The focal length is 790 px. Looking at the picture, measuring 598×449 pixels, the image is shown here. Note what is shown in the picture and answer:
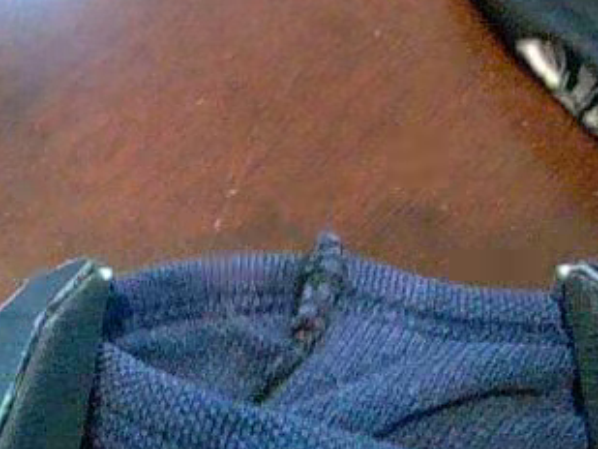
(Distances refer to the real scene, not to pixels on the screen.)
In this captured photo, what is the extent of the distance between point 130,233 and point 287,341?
0.145 ft

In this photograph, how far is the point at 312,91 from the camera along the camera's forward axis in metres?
0.163

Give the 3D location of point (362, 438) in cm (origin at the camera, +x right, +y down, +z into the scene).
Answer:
(0.8, 2.5, 9.6)

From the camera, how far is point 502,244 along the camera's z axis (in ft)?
0.522

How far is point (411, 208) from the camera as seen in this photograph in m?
0.158

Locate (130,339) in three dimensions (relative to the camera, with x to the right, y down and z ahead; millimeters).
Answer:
(-24, 17, 116)

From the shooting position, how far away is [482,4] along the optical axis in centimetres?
17.7

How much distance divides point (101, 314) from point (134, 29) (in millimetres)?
79

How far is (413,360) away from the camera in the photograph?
4.40 inches

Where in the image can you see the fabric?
(312, 360)

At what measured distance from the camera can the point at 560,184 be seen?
0.549 feet

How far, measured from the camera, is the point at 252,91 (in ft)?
0.527

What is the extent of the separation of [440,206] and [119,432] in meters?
0.085

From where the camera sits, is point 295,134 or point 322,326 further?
point 295,134

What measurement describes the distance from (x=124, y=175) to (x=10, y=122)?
25 millimetres

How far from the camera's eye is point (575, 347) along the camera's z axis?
0.106 metres
